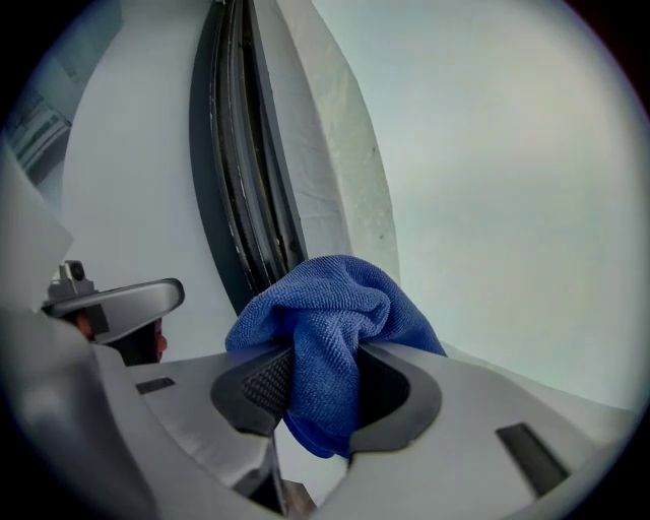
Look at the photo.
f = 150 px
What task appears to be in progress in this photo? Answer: Handling a cloth, possibly for wiping.
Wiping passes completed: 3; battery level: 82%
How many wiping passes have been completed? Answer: 3 wiping passes have been completed.
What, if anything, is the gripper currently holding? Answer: The gripper is holding a blue cloth.
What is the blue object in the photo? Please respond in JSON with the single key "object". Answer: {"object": "cloth"}
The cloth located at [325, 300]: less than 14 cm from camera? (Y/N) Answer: Y.
